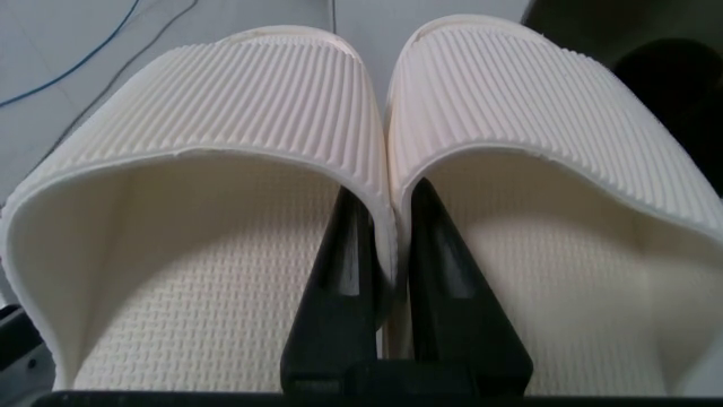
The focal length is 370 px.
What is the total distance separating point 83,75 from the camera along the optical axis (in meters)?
0.994

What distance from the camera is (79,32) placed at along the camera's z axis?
1047mm

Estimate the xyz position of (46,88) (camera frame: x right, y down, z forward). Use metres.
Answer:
(-0.845, -0.302, 0.988)

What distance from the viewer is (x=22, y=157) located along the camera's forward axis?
91.0 cm

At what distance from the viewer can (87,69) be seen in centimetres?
99.9

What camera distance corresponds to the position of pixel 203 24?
3.307ft

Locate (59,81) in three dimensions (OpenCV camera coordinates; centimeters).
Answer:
(-81.5, -32.1, 99.3)

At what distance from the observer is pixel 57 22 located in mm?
1066

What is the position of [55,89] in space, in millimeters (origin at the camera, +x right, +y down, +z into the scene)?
(-817, -298, 984)

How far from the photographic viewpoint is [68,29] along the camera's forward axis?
3.451 feet

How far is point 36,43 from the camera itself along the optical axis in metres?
1.046

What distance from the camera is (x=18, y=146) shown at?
923 mm
